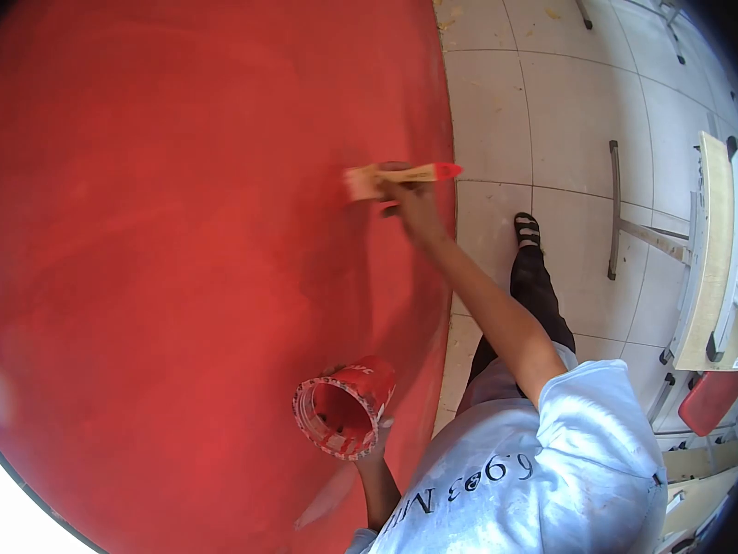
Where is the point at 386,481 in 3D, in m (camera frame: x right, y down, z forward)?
(0.030, 0.280, 0.318)

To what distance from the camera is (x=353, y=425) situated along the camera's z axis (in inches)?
11.21

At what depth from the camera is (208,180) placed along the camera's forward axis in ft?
0.72

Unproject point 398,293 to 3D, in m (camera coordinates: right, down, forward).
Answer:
(0.064, 0.035, 0.623)

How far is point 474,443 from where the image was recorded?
27.8cm

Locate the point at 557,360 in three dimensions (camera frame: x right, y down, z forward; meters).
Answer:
(0.237, 0.099, 0.287)

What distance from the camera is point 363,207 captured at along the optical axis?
0.45 meters

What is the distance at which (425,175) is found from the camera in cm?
35.4

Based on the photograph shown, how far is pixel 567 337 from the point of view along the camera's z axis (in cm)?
47.5

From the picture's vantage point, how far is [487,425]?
0.978ft

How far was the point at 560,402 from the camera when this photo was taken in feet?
0.68

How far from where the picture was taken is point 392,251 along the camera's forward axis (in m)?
0.57
